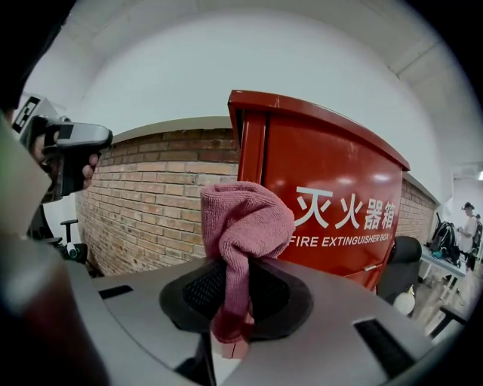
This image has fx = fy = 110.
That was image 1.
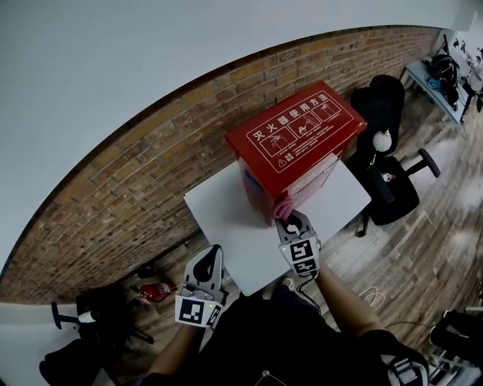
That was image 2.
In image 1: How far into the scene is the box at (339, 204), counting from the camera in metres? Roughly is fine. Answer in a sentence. The box at (339, 204) lies at roughly 0.11 meters from the camera.
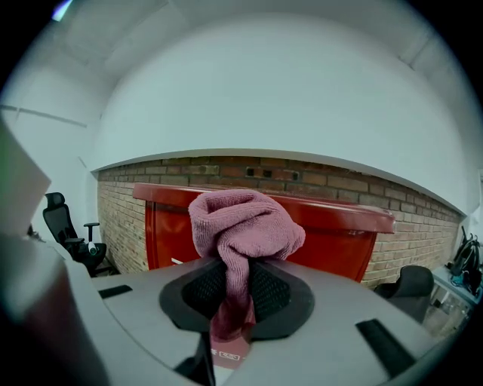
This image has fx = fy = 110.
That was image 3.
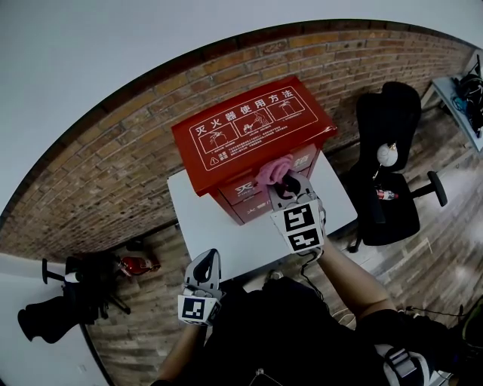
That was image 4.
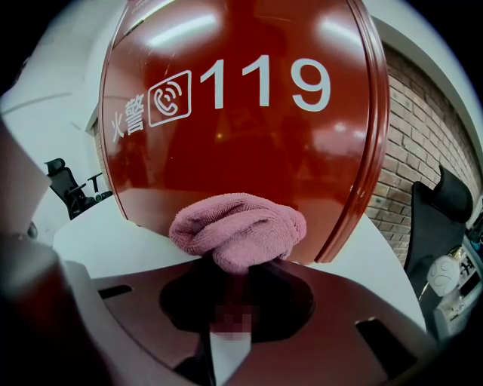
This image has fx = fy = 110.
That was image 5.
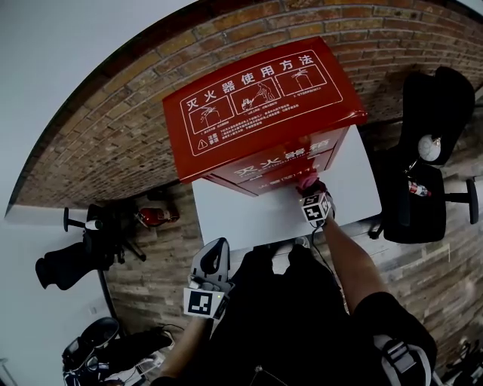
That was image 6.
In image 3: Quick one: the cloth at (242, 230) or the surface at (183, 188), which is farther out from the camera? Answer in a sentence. Out of the surface at (183, 188) and the cloth at (242, 230), the one further from the camera is the surface at (183, 188).
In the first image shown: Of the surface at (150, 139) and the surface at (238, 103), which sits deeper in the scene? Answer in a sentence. Out of the surface at (150, 139) and the surface at (238, 103), the one further from the camera is the surface at (150, 139).
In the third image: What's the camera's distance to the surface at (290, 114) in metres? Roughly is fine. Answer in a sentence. The distance from the camera to the surface at (290, 114) comes out to 0.33 meters.
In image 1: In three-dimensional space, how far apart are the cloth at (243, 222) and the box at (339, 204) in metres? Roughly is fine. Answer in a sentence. The straight-line distance between the cloth at (243, 222) and the box at (339, 204) is 0.11 meters.
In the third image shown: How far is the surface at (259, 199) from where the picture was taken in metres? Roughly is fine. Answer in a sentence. The surface at (259, 199) is at a depth of 0.09 meters.
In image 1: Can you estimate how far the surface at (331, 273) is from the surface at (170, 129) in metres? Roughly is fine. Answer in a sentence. The surface at (170, 129) and the surface at (331, 273) sit about 0.69 meters from each other.
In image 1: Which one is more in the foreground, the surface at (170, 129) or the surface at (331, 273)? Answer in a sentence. Of the surface at (170, 129) and the surface at (331, 273), the lower depth value goes to the surface at (331, 273).
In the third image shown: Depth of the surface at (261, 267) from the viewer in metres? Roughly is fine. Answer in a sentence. The z-distance from the camera to the surface at (261, 267) is 0.07 meters.
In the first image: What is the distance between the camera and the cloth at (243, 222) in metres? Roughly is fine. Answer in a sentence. Along the camera's viewing axis, the cloth at (243, 222) is 0.09 meters out.
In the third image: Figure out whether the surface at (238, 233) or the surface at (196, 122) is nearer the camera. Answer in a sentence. Between the surface at (196, 122) and the surface at (238, 233), the one more in the foreground is the surface at (238, 233).
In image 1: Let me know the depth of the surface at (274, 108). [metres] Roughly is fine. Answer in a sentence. From the lens, the surface at (274, 108) is about 0.10 meters away.
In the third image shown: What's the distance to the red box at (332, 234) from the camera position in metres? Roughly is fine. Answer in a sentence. From where the picture was taken, the red box at (332, 234) is about 0.10 meters away.
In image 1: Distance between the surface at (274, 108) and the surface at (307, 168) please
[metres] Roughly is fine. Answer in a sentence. The actual distance between the surface at (274, 108) and the surface at (307, 168) is close to 0.07 meters.
